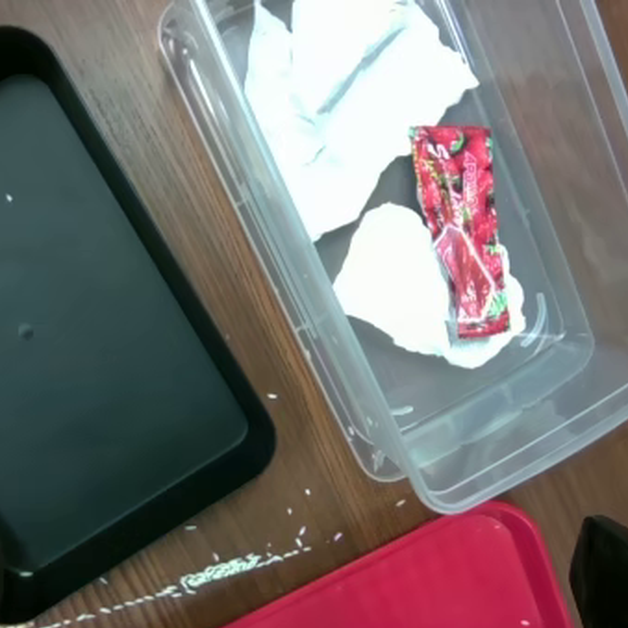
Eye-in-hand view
(1) Q: lateral offset of the red-and-white wrapper at pixel (465, 230) from the end effector's fingertips. Reply in plain English.
Solution: Something like 11.2 centimeters to the right.
(2) How far should the end effector advance along its axis to be level with the red-and-white wrapper at pixel (465, 230)? Reply in plain English.
Solution: It's 29.5 centimeters.
